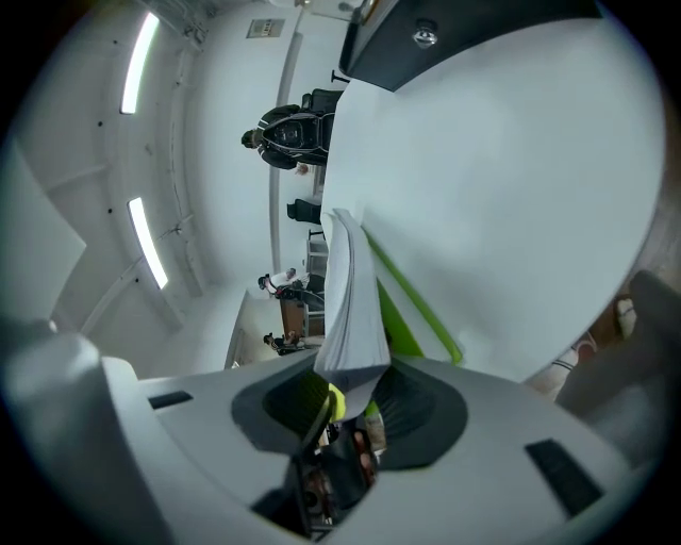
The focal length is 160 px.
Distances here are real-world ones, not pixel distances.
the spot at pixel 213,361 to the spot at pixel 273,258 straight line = 2.32 meters
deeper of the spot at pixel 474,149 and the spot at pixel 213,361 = the spot at pixel 213,361
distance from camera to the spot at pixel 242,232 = 2.79 meters
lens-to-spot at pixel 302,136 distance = 1.04 meters
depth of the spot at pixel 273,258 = 3.37 meters
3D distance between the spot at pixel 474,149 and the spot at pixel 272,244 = 3.57 meters
